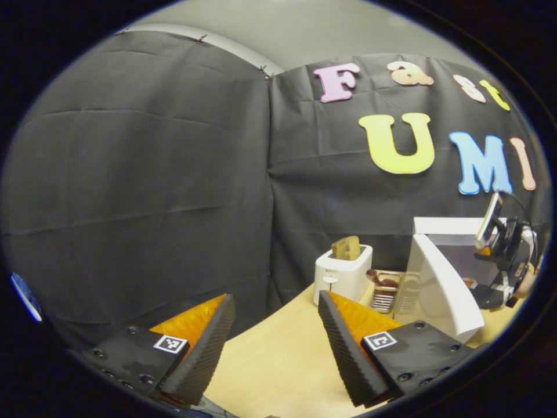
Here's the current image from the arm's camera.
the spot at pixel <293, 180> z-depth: 907 millimetres
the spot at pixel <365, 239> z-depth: 739 millimetres
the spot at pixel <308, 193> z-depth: 872 millimetres
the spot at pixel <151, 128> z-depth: 493 millimetres
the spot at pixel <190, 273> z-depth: 586 millimetres
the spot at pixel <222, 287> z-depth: 684 millimetres
